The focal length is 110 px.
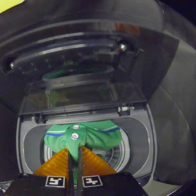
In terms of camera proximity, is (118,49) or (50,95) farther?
(50,95)

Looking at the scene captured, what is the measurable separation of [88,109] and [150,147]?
0.699ft

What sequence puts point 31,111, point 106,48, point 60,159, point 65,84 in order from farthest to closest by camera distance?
point 31,111 > point 65,84 > point 106,48 > point 60,159

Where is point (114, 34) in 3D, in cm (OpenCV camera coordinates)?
(2.6, -9.1, 10.7)

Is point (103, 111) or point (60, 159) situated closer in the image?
point (60, 159)

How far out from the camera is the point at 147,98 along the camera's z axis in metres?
0.266

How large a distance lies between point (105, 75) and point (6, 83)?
0.171 m

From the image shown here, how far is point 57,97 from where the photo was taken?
200 mm

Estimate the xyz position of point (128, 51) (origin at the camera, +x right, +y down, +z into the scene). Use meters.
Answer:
(0.047, -0.076, 0.132)

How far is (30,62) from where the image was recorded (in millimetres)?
111

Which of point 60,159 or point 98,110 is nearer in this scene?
point 60,159

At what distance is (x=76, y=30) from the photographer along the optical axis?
9.6 centimetres

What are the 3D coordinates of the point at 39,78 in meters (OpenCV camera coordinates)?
(-0.089, -0.036, 0.144)

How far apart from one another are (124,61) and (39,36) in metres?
0.122

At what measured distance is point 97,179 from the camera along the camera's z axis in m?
0.056

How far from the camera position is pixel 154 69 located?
0.561ft

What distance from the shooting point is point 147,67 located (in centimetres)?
16.5

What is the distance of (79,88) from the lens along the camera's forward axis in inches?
7.35

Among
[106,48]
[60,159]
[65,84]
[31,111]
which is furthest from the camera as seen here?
[31,111]

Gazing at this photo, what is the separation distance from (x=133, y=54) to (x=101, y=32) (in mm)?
60

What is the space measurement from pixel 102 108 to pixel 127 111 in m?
0.069

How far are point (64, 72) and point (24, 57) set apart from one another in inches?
2.52

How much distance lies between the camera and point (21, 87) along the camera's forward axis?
150 millimetres
